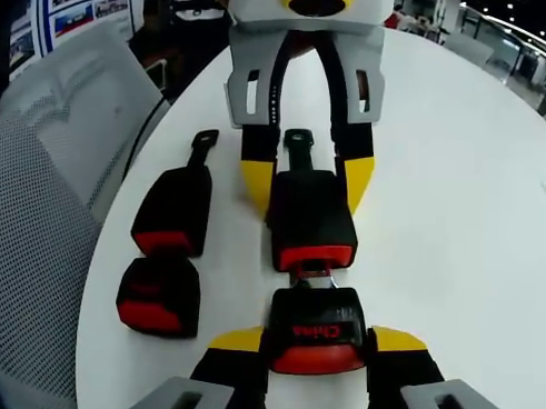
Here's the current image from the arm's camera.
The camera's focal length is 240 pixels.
How far away does the surface at <359, 210> sit from the point where this was shot, in cm?
=> 18.2 cm
Relative to the surface at <262, 13>, how far back does the surface at <428, 216> sit, in cm?
=> 8.1 cm
Which of the surface at <265, 171> and the surface at <300, 73> is at the front, depth-wise?
=> The surface at <265, 171>
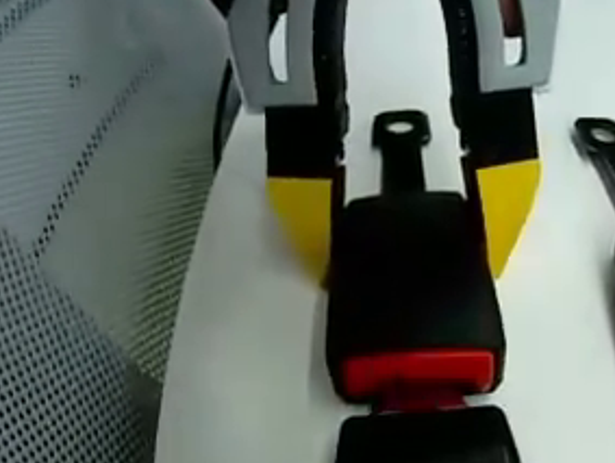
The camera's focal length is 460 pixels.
How far away does the surface at <418, 218> sit from the point where this was shot, in cm?
=> 15.8 cm
Relative to the surface at <248, 96>, how far back does the surface at <370, 88> sit, in cm?
=> 12.5 cm
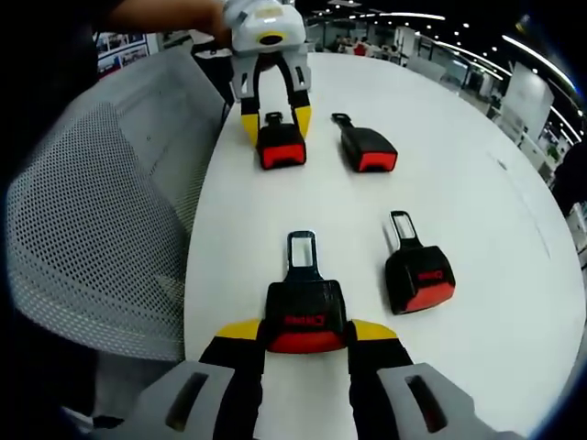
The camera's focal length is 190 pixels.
How far away does the surface at <418, 292> sit from the point where this was shot, in cm?
=> 10.8 cm
Relative to the surface at <198, 311>, how far back does the surface at <170, 258> sit, in cm?
=> 2.8 cm
